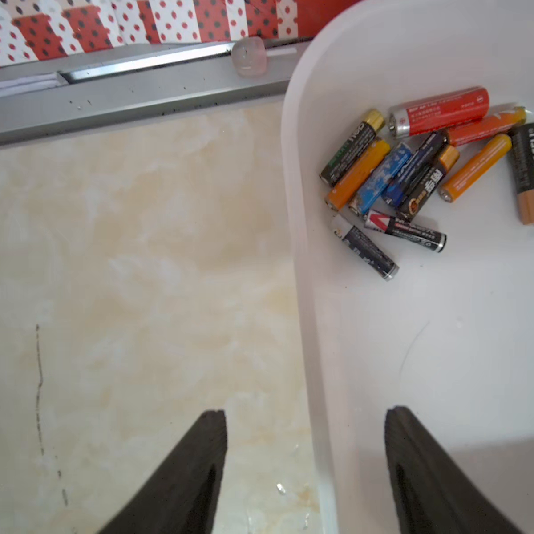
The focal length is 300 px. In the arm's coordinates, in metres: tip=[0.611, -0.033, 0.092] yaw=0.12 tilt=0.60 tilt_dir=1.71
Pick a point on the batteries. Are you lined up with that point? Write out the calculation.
Batteries: pixel (440, 162)
Going straight down, the gripper lands at: (304, 380)
Error right in the picture ≈ 0.070 m
Error up in the picture ≈ 0.108 m
Picture right, in the arm's axes = (cos(yaw), sin(yaw)) = (cos(0.12), sin(0.12)) = (0.993, 0.120)
Picture up, in the arm's axes = (-sin(yaw), cos(yaw)) = (-0.120, 0.993)
Move = error right * picture right + error up * picture up = 0.070 * (0.993, 0.120) + 0.108 * (-0.120, 0.993) = (0.057, 0.116) m
New position = tip + move = (0.611, -0.033) + (0.057, 0.116) = (0.668, 0.083) m
Length of the move = sqrt(0.057^2 + 0.116^2) = 0.129 m
Lined up (within 0.02 m)? 0.129 >= 0.02, so no
